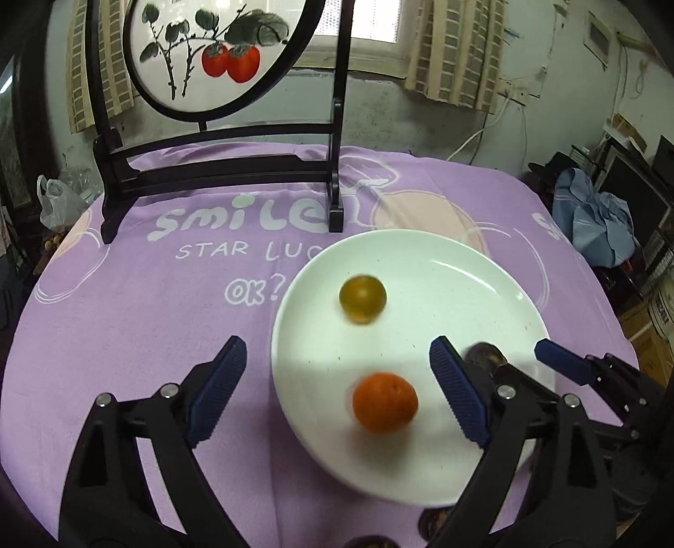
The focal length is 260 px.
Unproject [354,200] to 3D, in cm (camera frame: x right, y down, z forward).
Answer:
(2.3, -9.1, 34.7)

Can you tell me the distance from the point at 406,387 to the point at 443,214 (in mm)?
242

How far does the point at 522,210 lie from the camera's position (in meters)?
0.359

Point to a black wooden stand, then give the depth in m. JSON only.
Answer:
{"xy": [219, 173], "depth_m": 0.309}

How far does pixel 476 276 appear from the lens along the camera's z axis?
0.828 ft

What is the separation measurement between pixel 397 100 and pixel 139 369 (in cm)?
98.6

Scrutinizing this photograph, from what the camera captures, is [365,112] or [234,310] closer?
[234,310]

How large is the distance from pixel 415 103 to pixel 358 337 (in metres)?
0.899

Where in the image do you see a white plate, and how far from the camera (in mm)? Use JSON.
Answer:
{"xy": [421, 261], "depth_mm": 262}

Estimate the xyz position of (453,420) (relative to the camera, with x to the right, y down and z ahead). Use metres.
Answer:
(0.091, 0.119, 0.162)

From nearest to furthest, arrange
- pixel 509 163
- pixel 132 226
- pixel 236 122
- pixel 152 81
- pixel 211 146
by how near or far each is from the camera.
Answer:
pixel 152 81
pixel 132 226
pixel 211 146
pixel 236 122
pixel 509 163

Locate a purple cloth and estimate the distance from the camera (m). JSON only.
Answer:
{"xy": [126, 337], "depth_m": 0.179}

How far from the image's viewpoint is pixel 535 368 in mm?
177

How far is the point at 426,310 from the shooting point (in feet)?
0.766

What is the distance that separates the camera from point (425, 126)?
83.7 cm

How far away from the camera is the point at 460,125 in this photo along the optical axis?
820 millimetres

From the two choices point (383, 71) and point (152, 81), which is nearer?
point (152, 81)

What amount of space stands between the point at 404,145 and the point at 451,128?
210 mm

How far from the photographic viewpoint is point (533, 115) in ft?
2.450

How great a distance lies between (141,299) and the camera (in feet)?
0.686
